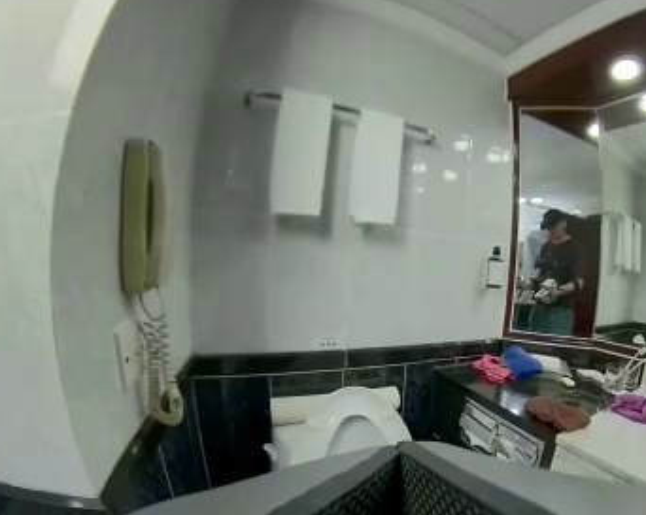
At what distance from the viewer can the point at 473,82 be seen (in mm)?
1014

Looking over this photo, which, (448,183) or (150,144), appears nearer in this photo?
(150,144)

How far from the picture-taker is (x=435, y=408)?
915mm

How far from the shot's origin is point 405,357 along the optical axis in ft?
3.023

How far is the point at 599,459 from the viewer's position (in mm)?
305

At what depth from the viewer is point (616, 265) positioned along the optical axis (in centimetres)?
79.4

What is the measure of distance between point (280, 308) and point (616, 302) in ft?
4.369

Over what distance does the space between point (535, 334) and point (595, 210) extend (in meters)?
0.610

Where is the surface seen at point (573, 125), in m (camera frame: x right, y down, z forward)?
(1.035, -0.637, 0.909)

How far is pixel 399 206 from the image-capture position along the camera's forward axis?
3.051ft

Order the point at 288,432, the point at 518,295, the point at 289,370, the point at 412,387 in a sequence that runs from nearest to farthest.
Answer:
1. the point at 288,432
2. the point at 289,370
3. the point at 412,387
4. the point at 518,295

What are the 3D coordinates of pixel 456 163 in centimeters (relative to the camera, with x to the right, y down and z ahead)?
(48.0, -37.1, 98.3)

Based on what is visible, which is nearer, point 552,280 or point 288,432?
point 288,432

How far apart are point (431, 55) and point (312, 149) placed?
2.263 feet

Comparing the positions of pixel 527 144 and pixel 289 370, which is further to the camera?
pixel 527 144

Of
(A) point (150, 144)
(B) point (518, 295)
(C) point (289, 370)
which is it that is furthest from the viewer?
(B) point (518, 295)

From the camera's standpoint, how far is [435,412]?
2.995 feet

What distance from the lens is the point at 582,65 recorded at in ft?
2.308

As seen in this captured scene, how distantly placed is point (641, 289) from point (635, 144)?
2.136 ft

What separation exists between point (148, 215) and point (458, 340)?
1.021 metres

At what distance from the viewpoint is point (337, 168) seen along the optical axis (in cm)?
88.9

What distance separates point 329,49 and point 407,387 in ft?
3.962

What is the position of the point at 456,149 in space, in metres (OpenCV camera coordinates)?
(0.481, -0.425, 0.985)
